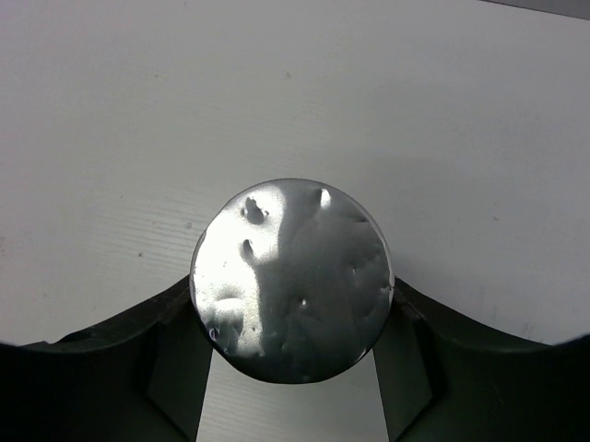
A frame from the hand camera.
- How far is the dented silver lid seen at column 292, row 279 from me, looking through this camera? I need it in cm.
- 9.7 cm.
- Say the depth of the point at column 399, row 36. I need it in cm.
- 27.0 cm.
- The dented silver lid seen at column 292, row 279 from the point at column 494, row 204, distance? I need it in cm.
- 20.7 cm.
